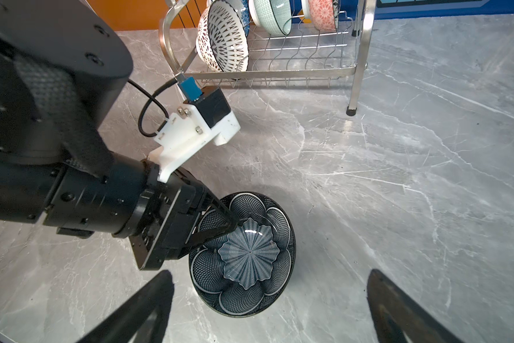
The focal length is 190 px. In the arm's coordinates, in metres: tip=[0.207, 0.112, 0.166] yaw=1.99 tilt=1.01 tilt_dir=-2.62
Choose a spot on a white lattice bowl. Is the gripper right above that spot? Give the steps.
White lattice bowl: pixel (226, 33)
Spot straight below the gripper: (292, 289)
Gap right in the image ≈ -0.099 m
Gap up in the image ≈ 0.392 m
Image right, in the arm's axes = (cos(yaw), sin(yaw)) = (cos(1.99), sin(1.99)) = (-0.407, 0.913)
Image up, in the arm's axes = (-sin(yaw), cos(yaw)) = (-0.913, -0.407)
Move = gap right × image right + gap up × image up = -0.099 × (-0.407, 0.913) + 0.392 × (-0.913, -0.407) = (-0.318, -0.250) m
Target = tip + move = (0.207, 0.112) + (-0.318, -0.250) = (-0.111, -0.138) m
Distance to move = √((-0.318)² + (-0.250)²) = 0.405 m
Lined up (within 0.02 m)? 0.405 ≥ 0.02, so no
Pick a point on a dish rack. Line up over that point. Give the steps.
Dish rack: pixel (362, 45)
Spot straight below the gripper: (292, 289)
Gap right in the image ≈ 0.110 m
Gap up in the image ≈ 0.251 m
Image right, in the arm's axes = (cos(yaw), sin(yaw)) = (cos(1.99), sin(1.99)) = (-0.407, 0.913)
Image up, in the arm's axes = (-sin(yaw), cos(yaw)) = (-0.913, -0.407)
Move = gap right × image right + gap up × image up = 0.110 × (-0.407, 0.913) + 0.251 × (-0.913, -0.407) = (-0.274, -0.002) m
Target = tip + move = (0.207, 0.112) + (-0.274, -0.002) = (-0.067, 0.110) m
Distance to move = √((-0.274)² + (-0.002)²) = 0.274 m
Lined up before moving (within 0.02 m)? 0.274 ≥ 0.02, so no
